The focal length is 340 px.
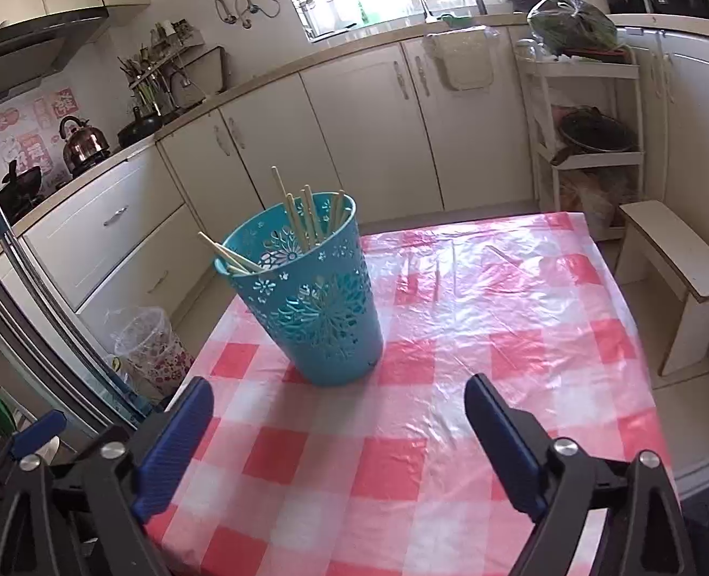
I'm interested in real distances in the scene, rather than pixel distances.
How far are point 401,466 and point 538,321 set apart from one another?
0.200m

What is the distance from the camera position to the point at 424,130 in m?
1.075

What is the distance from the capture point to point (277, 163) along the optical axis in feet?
4.130

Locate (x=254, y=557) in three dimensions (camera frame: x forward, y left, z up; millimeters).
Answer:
(196, 78, -219)

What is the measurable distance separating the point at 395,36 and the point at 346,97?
0.946 ft

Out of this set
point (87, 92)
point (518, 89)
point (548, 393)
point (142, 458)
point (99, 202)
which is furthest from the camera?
point (87, 92)

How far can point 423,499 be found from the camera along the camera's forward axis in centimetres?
21.3

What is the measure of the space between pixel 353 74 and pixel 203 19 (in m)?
1.139

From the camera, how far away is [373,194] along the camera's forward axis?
4.209ft

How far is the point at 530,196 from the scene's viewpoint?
1.145m

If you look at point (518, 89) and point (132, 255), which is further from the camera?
point (132, 255)

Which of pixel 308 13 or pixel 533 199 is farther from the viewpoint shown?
pixel 308 13

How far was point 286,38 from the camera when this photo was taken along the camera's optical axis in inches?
52.59

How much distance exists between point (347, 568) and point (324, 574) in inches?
0.73

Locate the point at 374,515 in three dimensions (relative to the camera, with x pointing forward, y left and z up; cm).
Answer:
(21.3, -1.7, -17.4)

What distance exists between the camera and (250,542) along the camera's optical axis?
0.209 meters

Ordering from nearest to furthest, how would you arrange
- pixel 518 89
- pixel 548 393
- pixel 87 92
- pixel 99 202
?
pixel 548 393 < pixel 518 89 < pixel 99 202 < pixel 87 92

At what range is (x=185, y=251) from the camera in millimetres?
1413

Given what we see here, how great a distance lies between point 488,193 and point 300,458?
118.8cm

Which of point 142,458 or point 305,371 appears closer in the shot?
point 142,458

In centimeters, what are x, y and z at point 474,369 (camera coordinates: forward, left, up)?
(29.6, -11.4, -7.7)

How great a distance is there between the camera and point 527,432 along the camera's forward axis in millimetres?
82

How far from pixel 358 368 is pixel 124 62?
2.194 m
